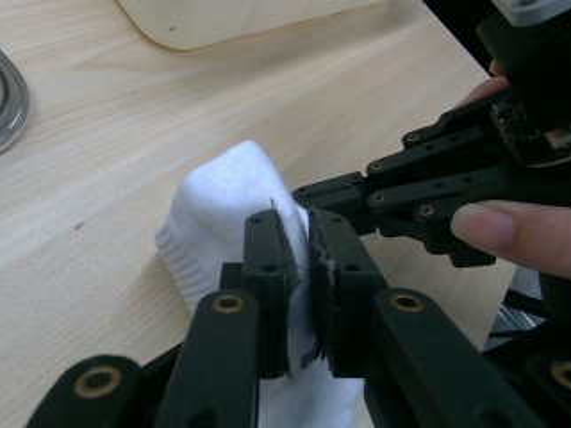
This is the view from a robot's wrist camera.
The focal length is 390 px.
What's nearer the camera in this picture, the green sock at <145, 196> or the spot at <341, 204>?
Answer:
Green sock not found
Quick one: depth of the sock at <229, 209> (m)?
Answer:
0.099 m
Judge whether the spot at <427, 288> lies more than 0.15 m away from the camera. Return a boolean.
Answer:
True
